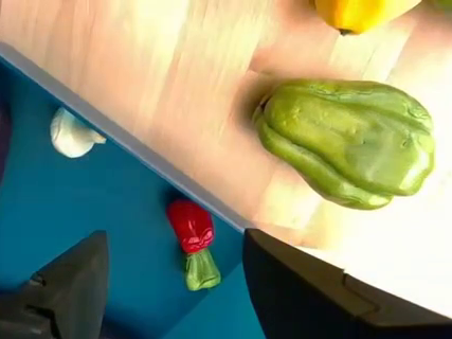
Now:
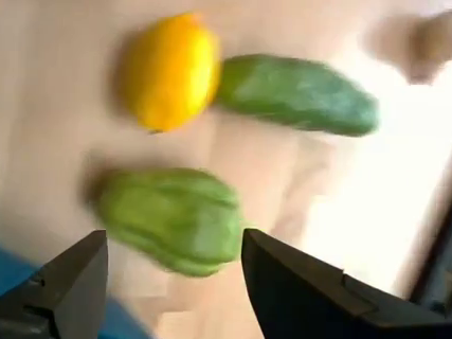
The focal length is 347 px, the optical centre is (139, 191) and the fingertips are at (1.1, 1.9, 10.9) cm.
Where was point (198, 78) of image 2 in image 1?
out of view
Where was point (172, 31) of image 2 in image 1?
out of view
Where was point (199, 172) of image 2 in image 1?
[388, 86]
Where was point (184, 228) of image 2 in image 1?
[362, 149]
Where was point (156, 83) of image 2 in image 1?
out of view
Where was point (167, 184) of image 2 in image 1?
[350, 97]
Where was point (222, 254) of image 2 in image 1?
[402, 185]
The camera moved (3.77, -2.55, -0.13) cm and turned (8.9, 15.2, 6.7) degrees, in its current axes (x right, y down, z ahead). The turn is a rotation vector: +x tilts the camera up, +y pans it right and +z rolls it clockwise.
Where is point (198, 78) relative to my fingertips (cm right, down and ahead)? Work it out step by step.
In image 1: out of view, so can't triangulate
Depth by eye ≈ 19.2 cm
Right of the camera = (x − centre x) × depth ÷ focal length = (198 − 139) × 19.2 ÷ 347 = 3.3 cm
Down from the camera = (y − centre y) × depth ÷ focal length = (78 − 191) × 19.2 ÷ 347 = -6.3 cm
From the fingertips = (right, down, depth) − fingertips = (3.3, -6.3, 19.2) − (1.1, 1.9, 10.9) = (2.2, -8.2, 8.3) cm
If I closed now, would that point be between the fingertips? no
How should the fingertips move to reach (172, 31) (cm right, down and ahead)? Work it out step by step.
In image 1: out of view, so can't triangulate
Depth by eye ≈ 18.8 cm
Right of the camera = (x − centre x) × depth ÷ focal length = (172 − 139) × 18.8 ÷ 347 = 1.8 cm
Down from the camera = (y − centre y) × depth ÷ focal length = (31 − 191) × 18.8 ÷ 347 = -8.7 cm
From the fingertips = (right, down, depth) − fingertips = (1.8, -8.7, 18.8) − (1.1, 1.9, 10.9) = (0.7, -10.6, 7.9) cm
If I closed now, would that point be between the fingertips? no
